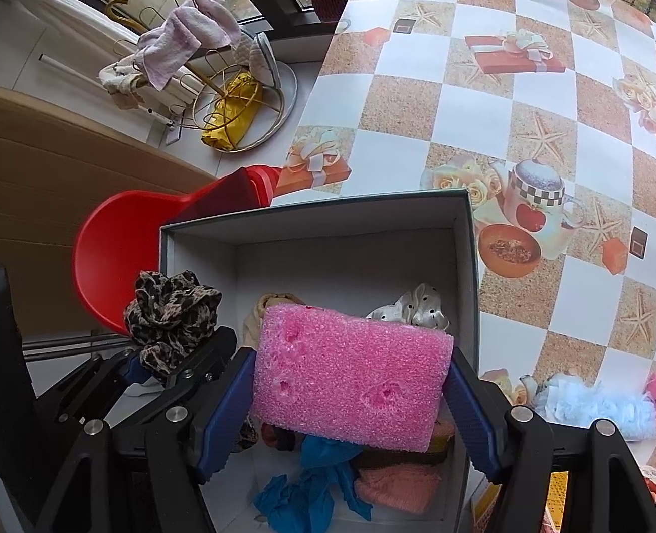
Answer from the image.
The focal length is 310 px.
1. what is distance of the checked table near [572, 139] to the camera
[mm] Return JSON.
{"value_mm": 191}
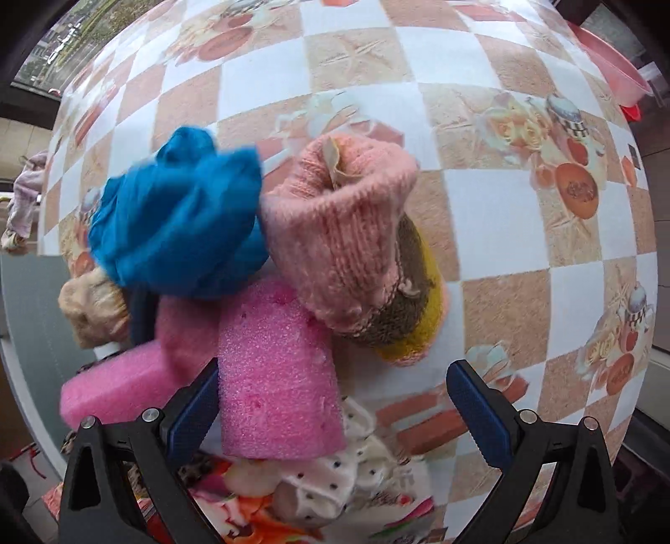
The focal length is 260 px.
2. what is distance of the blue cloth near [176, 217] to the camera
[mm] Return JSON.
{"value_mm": 67}
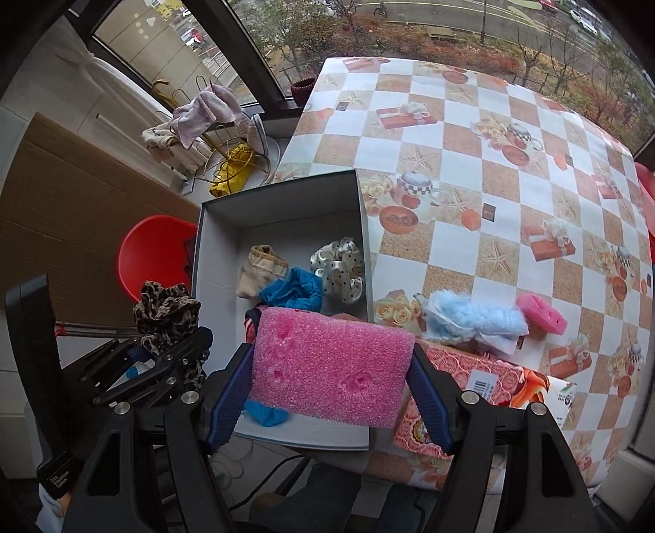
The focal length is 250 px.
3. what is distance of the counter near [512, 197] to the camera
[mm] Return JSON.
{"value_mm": 289}
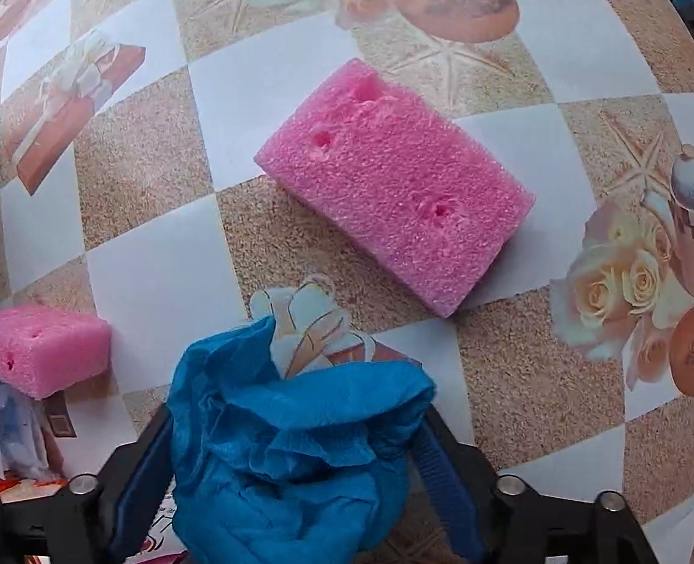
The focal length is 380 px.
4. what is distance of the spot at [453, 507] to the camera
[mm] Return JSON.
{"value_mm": 76}
